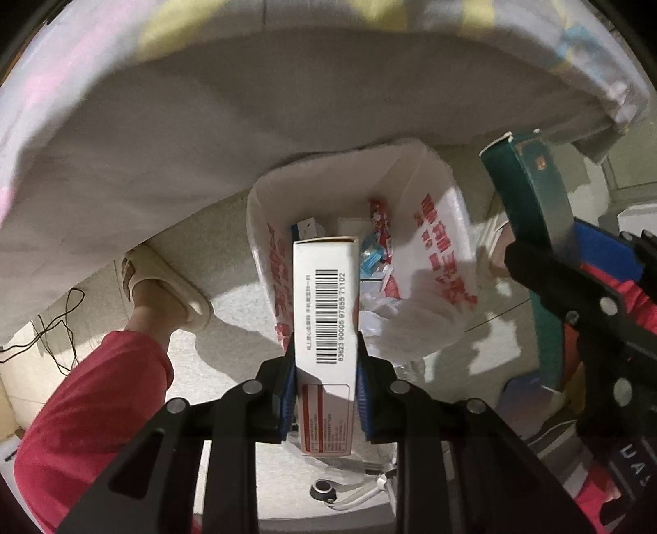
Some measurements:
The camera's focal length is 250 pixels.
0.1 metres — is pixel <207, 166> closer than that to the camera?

Nope

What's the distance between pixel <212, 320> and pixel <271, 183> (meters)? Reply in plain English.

Roughly 0.342 metres.

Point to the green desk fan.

I can't find the green desk fan in this picture.

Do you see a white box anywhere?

Yep

